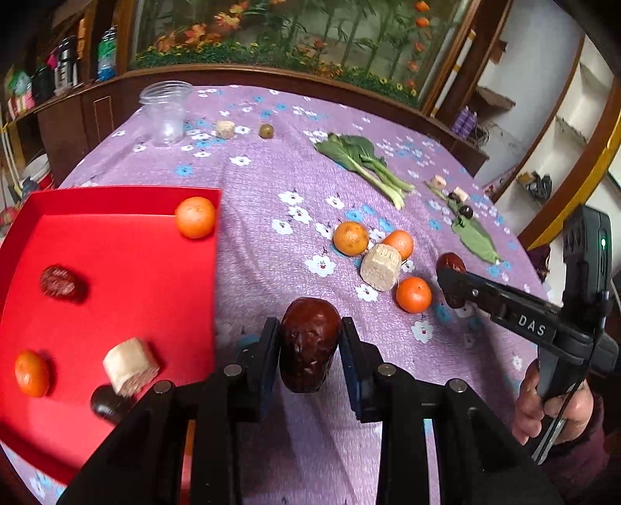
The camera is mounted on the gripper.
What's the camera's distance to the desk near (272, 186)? about 26.1 cm
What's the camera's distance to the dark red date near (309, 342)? about 9.8 cm
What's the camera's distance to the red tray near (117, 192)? about 15.3 cm
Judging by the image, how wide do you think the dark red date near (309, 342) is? about 2.6 cm
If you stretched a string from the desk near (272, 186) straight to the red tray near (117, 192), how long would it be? about 16.9 cm
